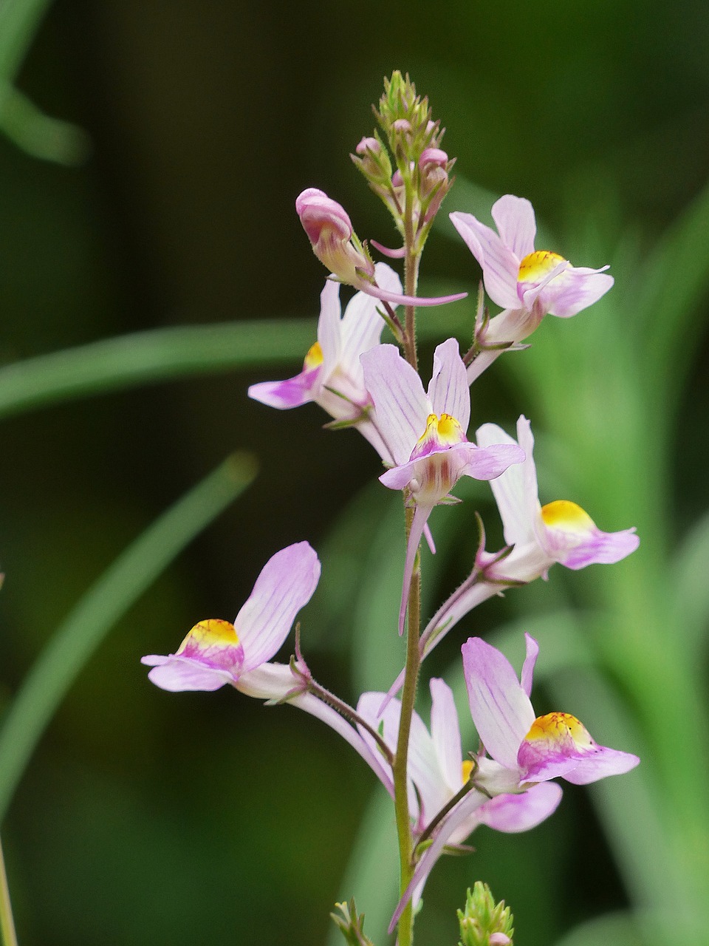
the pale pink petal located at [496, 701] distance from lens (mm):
131
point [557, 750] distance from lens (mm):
131
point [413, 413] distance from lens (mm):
131
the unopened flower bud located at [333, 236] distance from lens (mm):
136
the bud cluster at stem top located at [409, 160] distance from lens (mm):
135
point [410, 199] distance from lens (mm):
134
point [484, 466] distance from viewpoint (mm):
128
